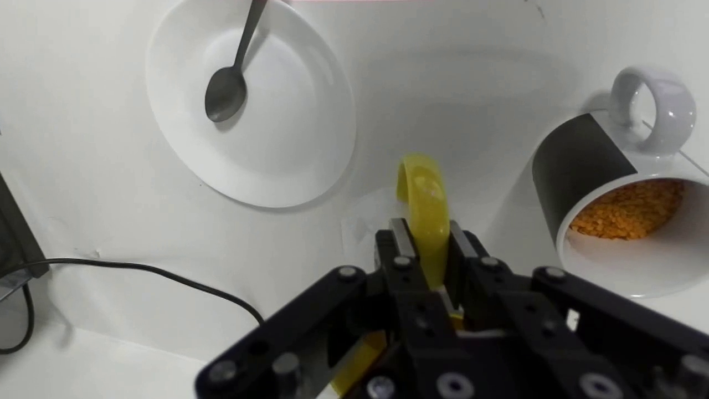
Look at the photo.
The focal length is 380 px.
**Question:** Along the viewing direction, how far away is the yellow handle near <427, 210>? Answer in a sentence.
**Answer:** The distance between the lens and the yellow handle near <427, 210> is 6.1in.

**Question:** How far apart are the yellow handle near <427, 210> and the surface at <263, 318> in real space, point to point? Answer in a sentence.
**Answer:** The yellow handle near <427, 210> and the surface at <263, 318> are 15.7in apart.

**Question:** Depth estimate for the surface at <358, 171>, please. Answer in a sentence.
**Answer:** The picture puts the surface at <358, 171> at a depth of 13.6in.

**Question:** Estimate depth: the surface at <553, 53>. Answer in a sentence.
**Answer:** The surface at <553, 53> is at a depth of 10.3in.

